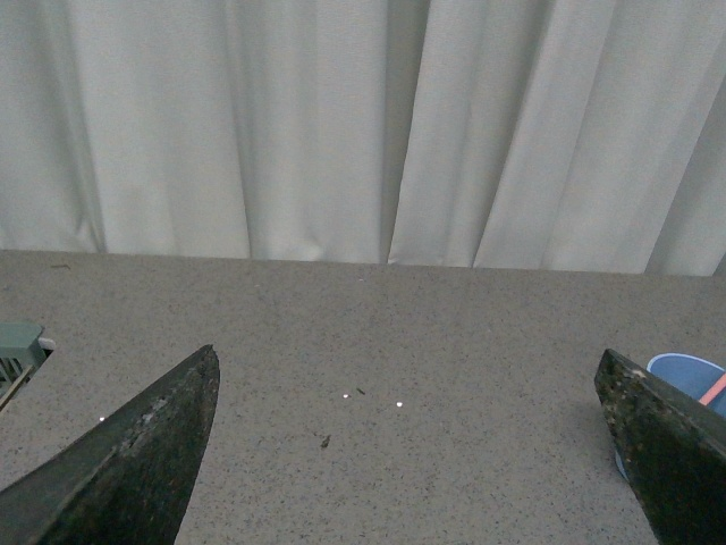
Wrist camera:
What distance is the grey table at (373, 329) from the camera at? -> 0.537 metres.
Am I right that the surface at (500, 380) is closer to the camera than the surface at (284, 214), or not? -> Yes.
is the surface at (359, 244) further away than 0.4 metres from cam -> Yes.
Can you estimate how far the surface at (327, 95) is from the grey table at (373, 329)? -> 0.285 metres.
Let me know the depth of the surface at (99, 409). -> 0.419 metres.
